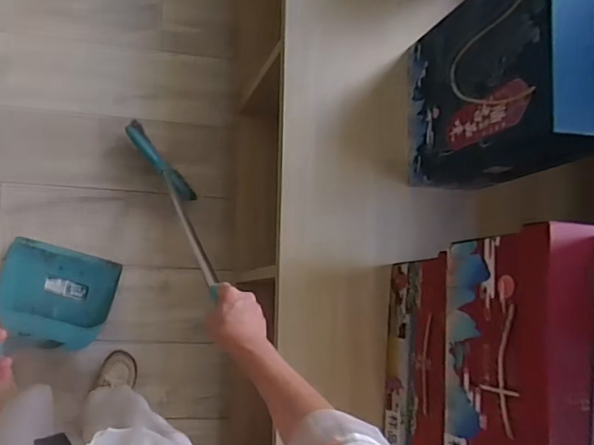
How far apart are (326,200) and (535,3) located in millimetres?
456

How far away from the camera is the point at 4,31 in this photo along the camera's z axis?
1337 millimetres

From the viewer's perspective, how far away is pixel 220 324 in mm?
582

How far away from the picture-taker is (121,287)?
4.353 feet

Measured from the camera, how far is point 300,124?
3.536 ft

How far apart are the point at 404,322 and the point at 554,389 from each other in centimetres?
34.9

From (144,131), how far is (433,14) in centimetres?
74.4

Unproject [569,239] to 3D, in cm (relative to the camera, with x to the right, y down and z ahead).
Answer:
(33.1, 2.7, 72.0)

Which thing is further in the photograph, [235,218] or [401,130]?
[235,218]

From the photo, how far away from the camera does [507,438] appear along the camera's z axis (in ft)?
2.393

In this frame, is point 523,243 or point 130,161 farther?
point 130,161

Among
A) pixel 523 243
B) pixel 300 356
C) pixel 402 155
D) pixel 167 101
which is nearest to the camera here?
pixel 523 243

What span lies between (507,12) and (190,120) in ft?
2.480

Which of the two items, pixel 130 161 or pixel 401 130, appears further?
pixel 130 161

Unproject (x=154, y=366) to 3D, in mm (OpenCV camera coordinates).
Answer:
(-404, 407, 1319)

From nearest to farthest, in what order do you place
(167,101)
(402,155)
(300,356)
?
(300,356), (402,155), (167,101)

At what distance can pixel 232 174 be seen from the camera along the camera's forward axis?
138.9 cm

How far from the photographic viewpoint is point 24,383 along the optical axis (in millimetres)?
1057

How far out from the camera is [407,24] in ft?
3.979

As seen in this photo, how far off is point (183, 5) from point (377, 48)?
0.723 metres

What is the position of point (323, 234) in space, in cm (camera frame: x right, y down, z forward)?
(4.4, 2.8, 106.0)

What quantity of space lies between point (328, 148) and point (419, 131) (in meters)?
0.193

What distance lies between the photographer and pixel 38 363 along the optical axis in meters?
1.066
